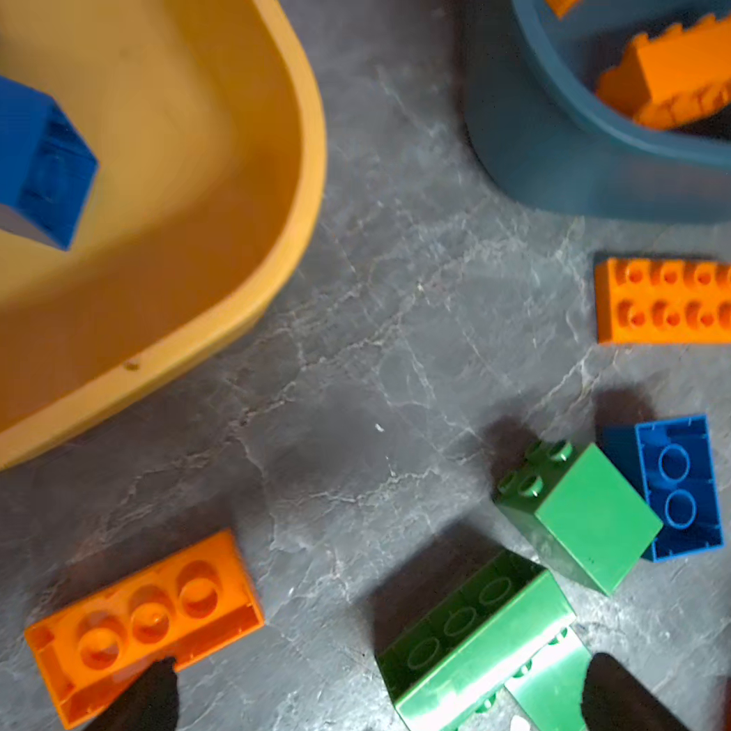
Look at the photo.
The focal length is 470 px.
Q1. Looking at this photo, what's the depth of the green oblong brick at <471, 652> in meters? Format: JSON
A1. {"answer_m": 0.148}

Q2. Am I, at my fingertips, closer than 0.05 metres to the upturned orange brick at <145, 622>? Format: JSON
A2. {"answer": false}

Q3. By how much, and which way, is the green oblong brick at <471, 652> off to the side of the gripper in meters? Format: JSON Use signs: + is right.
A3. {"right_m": 0.030}

